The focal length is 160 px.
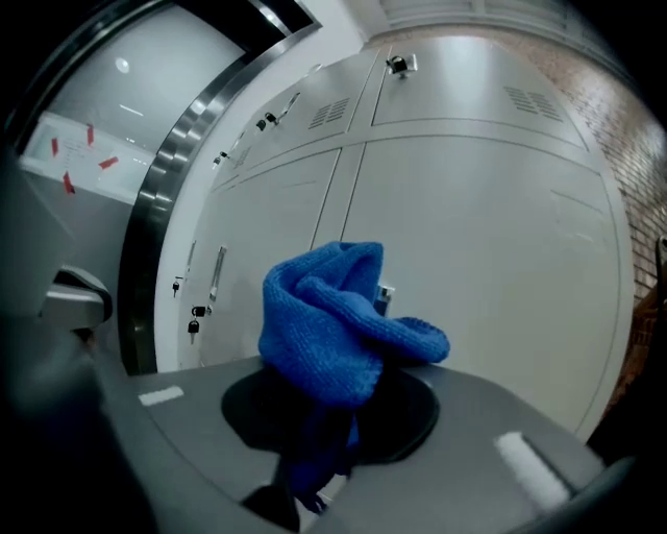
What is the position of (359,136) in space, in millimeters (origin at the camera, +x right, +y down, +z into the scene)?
(29, -154, 153)

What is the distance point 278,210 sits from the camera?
0.196 metres

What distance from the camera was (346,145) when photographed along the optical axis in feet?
0.523

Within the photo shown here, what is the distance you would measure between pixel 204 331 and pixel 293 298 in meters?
0.353

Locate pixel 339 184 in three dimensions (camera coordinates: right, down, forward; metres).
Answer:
(0.005, -0.086, 0.152)

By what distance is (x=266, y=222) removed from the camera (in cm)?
20.5

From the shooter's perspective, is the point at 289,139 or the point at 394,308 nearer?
the point at 394,308

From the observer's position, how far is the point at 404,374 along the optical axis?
6.1cm

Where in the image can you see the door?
[490,240]

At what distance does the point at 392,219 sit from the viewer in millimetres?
118

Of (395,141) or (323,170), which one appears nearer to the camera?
(395,141)

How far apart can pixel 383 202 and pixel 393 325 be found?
10.1 centimetres

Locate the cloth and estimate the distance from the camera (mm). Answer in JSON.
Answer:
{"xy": [334, 317], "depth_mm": 68}

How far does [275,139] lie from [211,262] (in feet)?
0.990

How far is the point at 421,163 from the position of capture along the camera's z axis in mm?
112

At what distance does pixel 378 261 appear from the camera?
9.6 centimetres

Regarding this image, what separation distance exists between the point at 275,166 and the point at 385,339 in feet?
0.949

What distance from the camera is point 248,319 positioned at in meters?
0.189

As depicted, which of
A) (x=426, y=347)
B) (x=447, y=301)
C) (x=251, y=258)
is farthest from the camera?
(x=251, y=258)
